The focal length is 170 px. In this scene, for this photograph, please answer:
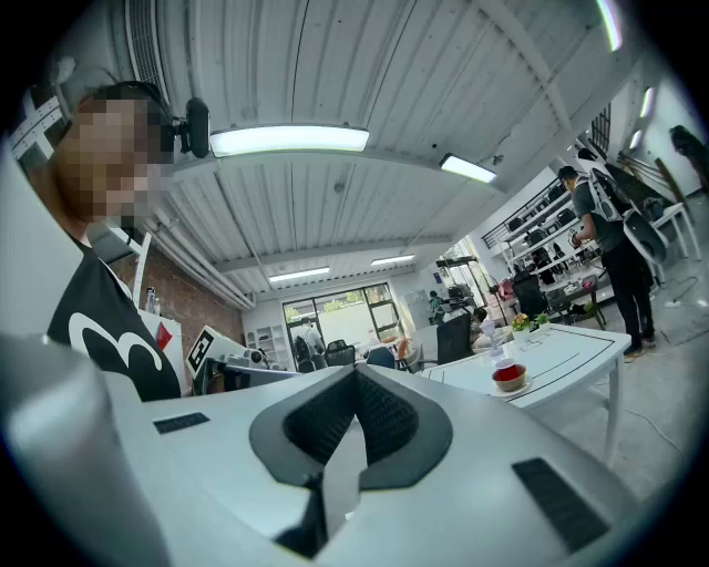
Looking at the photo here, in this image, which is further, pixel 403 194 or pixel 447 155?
pixel 403 194

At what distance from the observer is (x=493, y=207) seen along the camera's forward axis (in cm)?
300.1

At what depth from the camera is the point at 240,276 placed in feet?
10.43

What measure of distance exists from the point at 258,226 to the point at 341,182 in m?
1.33

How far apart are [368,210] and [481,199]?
2610mm

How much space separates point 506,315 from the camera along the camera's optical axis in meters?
2.89

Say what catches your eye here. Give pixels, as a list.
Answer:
- brick wall (195, 306)

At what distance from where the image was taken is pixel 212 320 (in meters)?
2.42

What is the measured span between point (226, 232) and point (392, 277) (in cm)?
440.1

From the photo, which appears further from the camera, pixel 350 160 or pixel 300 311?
pixel 300 311

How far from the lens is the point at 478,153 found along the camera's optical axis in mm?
1778

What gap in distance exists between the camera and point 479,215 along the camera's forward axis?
3.38m

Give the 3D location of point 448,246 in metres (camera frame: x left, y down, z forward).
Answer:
(-2.635, -1.052, 4.321)

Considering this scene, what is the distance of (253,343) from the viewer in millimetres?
3588

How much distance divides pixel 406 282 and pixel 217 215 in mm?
4929

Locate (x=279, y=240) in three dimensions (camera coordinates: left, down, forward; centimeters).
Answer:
(124.7, -71.3, 261.1)

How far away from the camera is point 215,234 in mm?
1956

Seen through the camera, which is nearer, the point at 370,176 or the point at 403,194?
the point at 370,176
